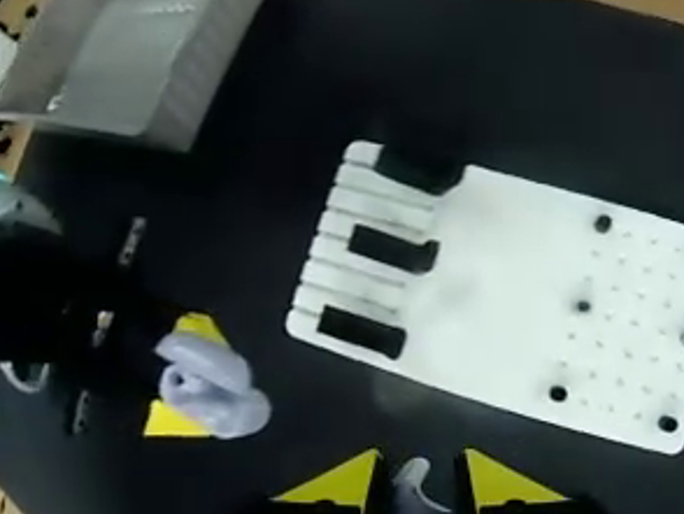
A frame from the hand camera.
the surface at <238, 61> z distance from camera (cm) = 45.7
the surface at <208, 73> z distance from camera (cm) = 43.6
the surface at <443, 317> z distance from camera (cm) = 32.8
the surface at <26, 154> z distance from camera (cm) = 56.0
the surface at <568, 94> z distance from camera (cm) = 33.8
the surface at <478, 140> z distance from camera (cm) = 35.4
